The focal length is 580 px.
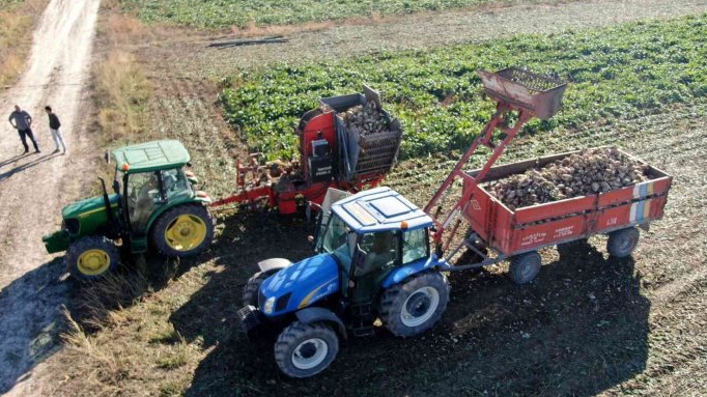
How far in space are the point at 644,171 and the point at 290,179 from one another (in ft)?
25.6

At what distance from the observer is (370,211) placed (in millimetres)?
9388

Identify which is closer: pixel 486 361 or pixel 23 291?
pixel 486 361

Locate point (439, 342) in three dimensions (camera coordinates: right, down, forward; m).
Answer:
(1.44, 2.43, 9.77)

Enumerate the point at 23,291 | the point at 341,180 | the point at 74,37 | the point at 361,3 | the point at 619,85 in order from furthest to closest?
the point at 361,3
the point at 74,37
the point at 619,85
the point at 341,180
the point at 23,291

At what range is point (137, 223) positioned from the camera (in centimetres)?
1174

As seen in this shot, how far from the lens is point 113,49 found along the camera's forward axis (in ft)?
94.5

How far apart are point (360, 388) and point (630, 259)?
6487 millimetres

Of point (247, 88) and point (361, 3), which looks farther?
point (361, 3)

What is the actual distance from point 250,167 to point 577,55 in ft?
54.1

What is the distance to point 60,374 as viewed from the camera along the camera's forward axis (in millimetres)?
9407

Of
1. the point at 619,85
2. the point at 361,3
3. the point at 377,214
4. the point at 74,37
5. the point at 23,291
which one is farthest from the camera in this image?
the point at 361,3

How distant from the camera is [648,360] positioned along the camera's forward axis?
9383 millimetres

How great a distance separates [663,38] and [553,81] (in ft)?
60.9

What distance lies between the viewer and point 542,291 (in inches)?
430

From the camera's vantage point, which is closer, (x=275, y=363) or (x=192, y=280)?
(x=275, y=363)

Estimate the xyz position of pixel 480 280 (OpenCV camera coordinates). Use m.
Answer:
(2.48, 1.60, 11.29)

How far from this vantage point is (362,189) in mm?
13975

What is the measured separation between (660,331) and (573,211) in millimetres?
2504

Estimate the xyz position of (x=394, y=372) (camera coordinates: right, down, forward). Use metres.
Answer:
(0.65, 2.76, 9.19)

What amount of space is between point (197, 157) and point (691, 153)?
1416 cm

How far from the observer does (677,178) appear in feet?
48.6

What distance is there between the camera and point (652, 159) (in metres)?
16.0
